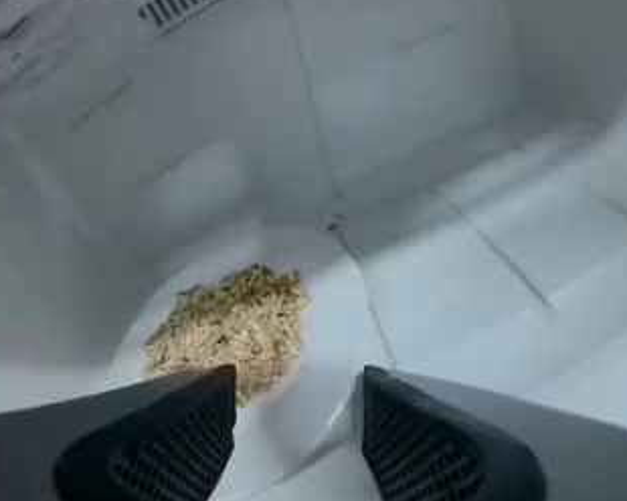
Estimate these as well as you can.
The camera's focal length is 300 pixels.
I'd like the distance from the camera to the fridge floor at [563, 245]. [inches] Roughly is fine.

5 inches

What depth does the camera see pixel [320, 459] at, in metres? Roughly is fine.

0.10 metres

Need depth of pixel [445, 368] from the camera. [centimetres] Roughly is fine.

11 centimetres

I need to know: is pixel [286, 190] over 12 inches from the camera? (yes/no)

no

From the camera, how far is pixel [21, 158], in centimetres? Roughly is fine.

15 centimetres

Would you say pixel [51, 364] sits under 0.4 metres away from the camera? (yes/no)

yes

